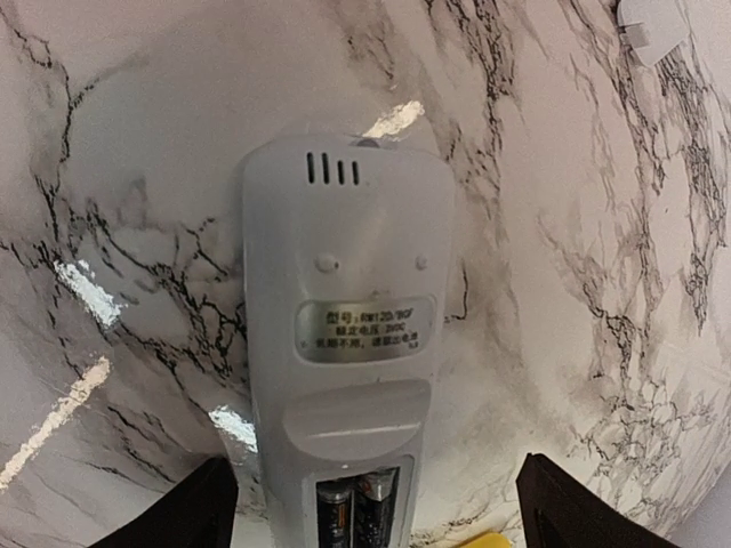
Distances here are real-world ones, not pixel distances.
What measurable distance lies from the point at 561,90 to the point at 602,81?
23 millimetres

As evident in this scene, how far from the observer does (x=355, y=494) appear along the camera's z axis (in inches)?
3.38

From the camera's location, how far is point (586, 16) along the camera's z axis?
9.2cm

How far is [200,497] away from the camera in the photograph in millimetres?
74

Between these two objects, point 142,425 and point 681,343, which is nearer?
point 142,425

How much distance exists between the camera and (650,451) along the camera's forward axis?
0.201 metres

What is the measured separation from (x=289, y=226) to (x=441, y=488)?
11.2 cm

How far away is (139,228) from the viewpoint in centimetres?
7.2

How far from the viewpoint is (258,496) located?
10.1 cm

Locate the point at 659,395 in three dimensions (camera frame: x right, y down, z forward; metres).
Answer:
(0.168, 0.066, 0.176)

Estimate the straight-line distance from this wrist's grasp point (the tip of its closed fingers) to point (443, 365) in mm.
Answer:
38

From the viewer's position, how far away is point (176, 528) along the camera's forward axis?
62 millimetres

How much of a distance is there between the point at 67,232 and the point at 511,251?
113 mm

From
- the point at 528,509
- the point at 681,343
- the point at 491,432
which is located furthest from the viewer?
the point at 681,343

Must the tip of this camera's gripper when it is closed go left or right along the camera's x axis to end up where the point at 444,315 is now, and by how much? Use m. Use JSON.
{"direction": "right", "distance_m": 0.019}

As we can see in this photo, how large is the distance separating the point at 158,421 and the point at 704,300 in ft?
0.870

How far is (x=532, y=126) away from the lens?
0.316 feet

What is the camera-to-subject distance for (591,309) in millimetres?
126

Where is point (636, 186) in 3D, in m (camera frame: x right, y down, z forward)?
(0.099, -0.036, 0.119)

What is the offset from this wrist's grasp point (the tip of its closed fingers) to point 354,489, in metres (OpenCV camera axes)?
(-0.006, -0.002, -0.008)

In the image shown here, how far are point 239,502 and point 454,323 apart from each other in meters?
0.084

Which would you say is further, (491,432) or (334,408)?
(491,432)

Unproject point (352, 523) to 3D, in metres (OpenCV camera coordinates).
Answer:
(-0.005, 0.064, 0.089)

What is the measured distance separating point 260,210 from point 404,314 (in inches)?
1.31

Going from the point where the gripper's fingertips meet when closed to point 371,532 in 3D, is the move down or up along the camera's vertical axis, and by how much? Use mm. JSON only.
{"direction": "down", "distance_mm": 17}

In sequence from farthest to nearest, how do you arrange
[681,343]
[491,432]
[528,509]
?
[681,343]
[491,432]
[528,509]

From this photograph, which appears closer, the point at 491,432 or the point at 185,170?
the point at 185,170
